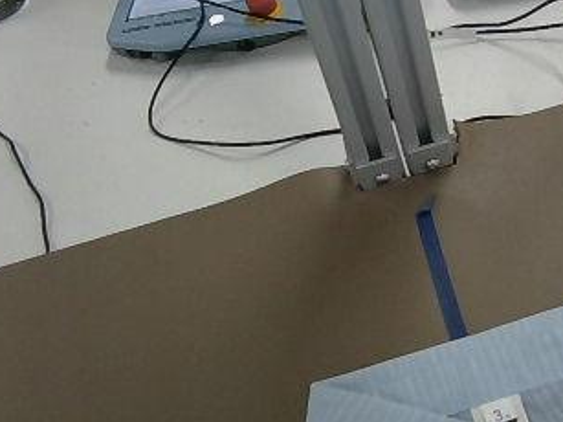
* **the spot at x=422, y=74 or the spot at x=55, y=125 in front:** the spot at x=422, y=74
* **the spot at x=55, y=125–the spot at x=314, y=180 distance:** 38.8 cm
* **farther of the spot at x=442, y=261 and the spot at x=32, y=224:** the spot at x=32, y=224
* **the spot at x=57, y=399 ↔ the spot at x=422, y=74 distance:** 27.9 cm
